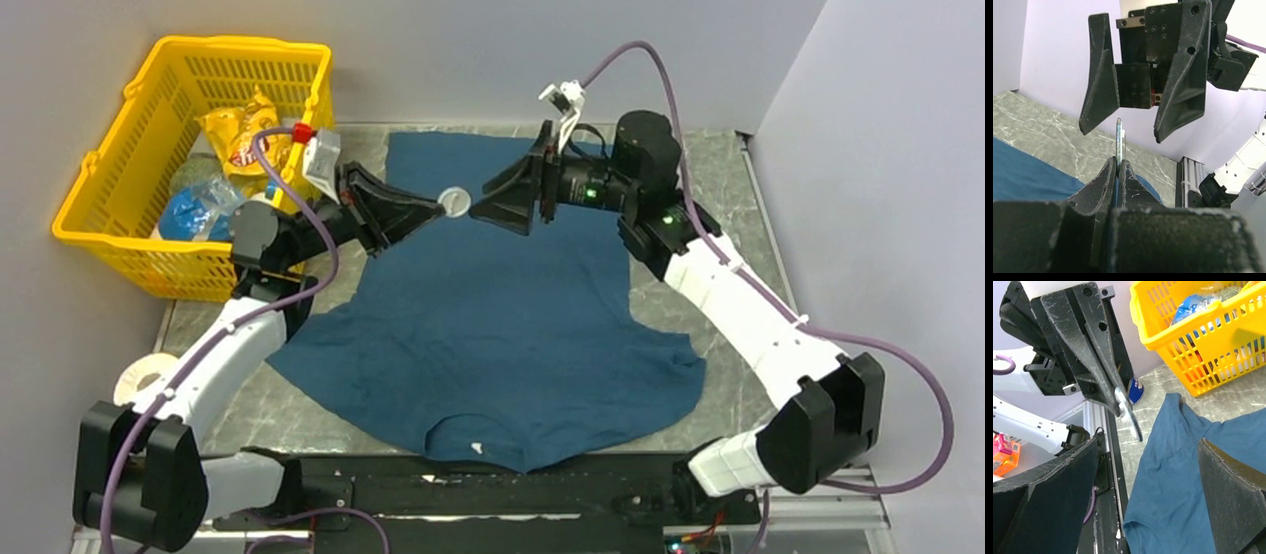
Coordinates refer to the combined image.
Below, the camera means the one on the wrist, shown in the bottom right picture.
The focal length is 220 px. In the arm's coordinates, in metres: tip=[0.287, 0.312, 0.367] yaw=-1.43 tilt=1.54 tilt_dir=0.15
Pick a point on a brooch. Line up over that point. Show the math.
Brooch: at (1128, 415)
Spot straight below the gripper: (1238, 535)
Error right in the image ≈ -0.015 m
Error up in the image ≈ 0.027 m
Image right, in the arm's axes = (cos(yaw), sin(yaw)) = (cos(-1.43), sin(-1.43)) = (0.140, -0.990)
Image up, in the arm's axes = (-sin(yaw), cos(yaw)) = (0.990, 0.140)
Move = error right * image right + error up * image up = -0.015 * (0.140, -0.990) + 0.027 * (0.990, 0.140) = (0.025, 0.019) m
Goal = tip + move = (0.287, 0.312) + (0.025, 0.019) = (0.312, 0.331) m
Length of the move = sqrt(0.025^2 + 0.019^2) = 0.031 m
Lined up already (within 0.02 m)? 0.031 >= 0.02, so no
